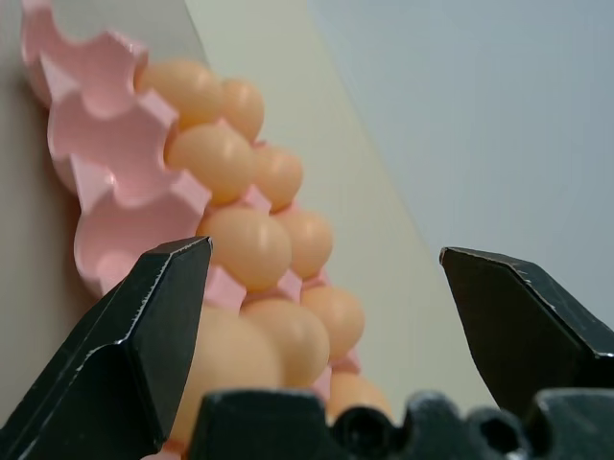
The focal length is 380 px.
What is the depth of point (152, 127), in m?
0.17
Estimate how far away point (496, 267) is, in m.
0.08
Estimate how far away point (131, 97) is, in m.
0.17
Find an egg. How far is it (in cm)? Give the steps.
Pixel: (252, 246)
Opposite edges: (210, 216), (284, 272)
Apparent span = √((284 − 210)² + (272 − 216)²) = 93 px
Physical span ≈ 4.0 cm
Depth = focal length × physical span ÷ apparent span = 380 × 4.0 ÷ 93 = 16.3 cm
